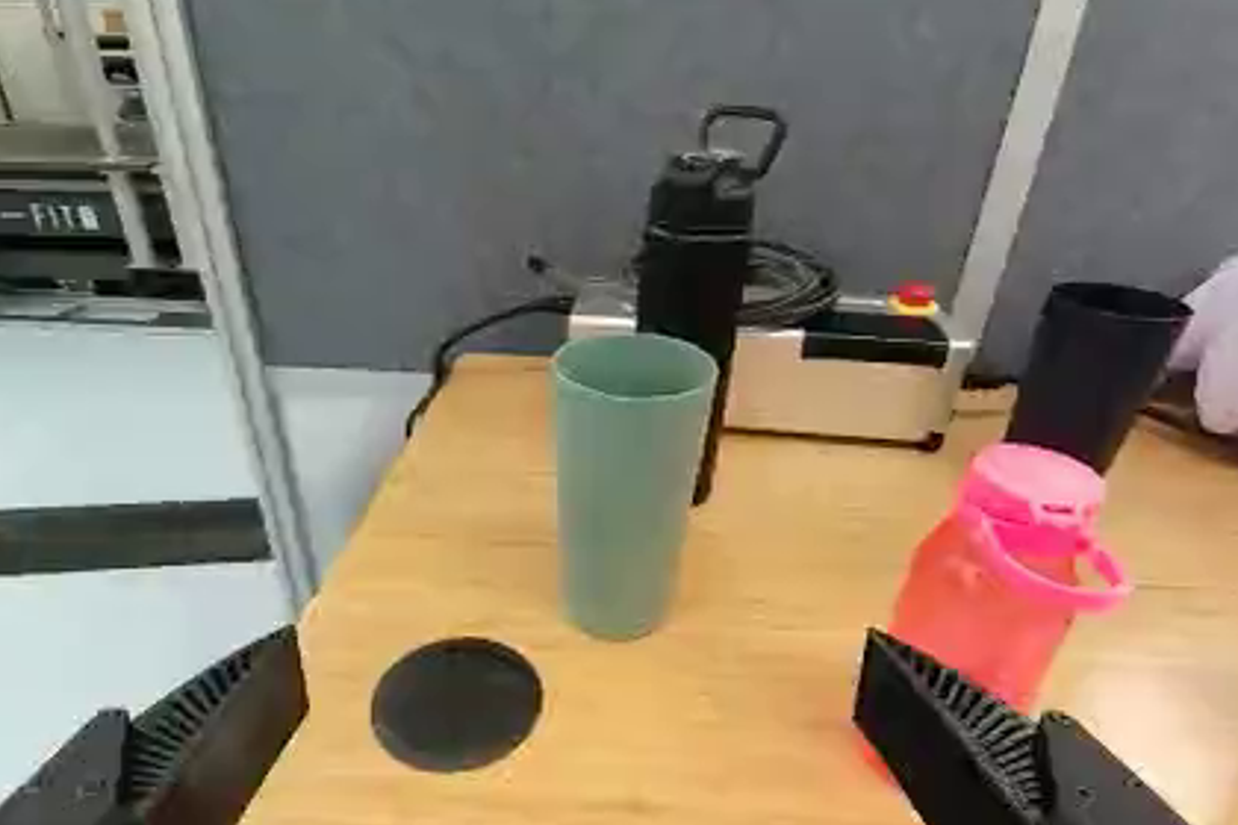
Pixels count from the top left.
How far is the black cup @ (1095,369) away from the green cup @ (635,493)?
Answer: 36.1 cm
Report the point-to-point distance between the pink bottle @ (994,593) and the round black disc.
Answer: 26.5 cm
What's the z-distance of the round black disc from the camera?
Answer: 38.4 cm
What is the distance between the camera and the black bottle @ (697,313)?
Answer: 47.2 cm
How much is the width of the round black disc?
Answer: 9.1 cm
